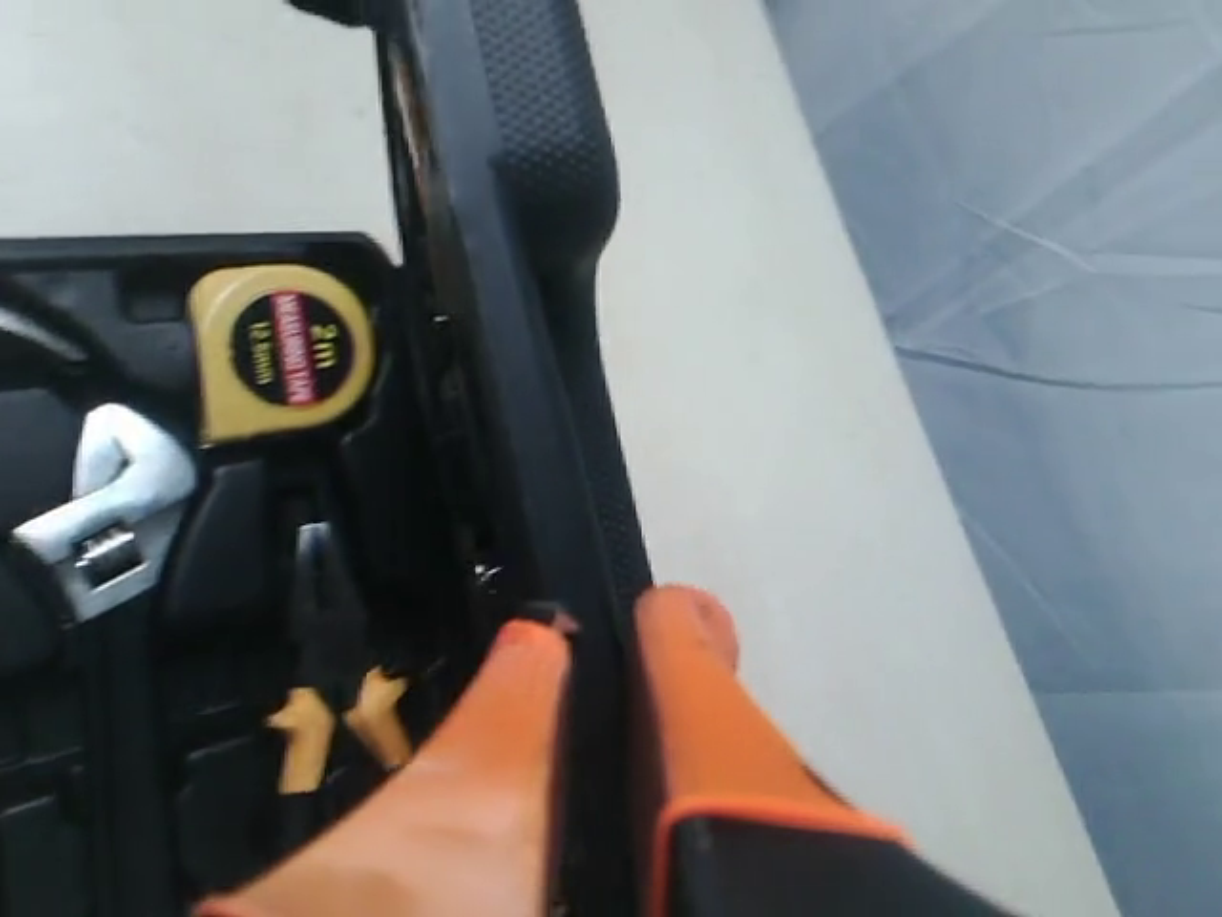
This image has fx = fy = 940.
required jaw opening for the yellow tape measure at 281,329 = 5 centimetres
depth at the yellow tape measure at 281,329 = 29 centimetres
